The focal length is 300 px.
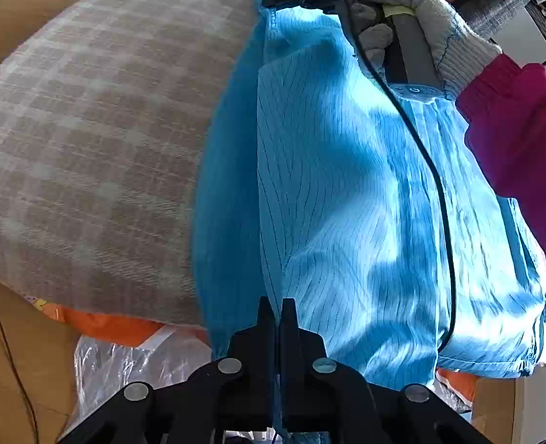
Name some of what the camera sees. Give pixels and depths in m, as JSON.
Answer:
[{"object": "garment", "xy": [370, 196], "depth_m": 0.188}]

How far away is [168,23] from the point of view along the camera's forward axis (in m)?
0.23

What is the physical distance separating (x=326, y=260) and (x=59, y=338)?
0.40 meters

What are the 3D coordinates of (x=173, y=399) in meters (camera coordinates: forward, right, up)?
(0.066, -0.026, -0.047)

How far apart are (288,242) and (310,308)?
35 millimetres

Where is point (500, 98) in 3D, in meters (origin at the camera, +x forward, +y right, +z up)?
(0.143, 0.151, 0.083)

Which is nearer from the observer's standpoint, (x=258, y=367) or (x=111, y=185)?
(x=258, y=367)

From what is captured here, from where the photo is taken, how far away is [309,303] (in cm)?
14.2

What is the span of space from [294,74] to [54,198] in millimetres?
178

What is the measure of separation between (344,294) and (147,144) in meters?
0.14

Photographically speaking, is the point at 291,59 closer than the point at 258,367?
No

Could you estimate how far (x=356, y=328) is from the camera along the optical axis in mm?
151

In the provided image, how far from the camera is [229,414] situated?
0.206ft

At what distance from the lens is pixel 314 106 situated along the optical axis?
19.2 centimetres

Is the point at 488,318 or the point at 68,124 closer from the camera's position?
the point at 68,124

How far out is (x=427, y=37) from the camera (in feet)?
0.55

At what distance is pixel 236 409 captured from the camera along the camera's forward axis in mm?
64

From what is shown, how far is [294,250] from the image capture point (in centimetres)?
14.9
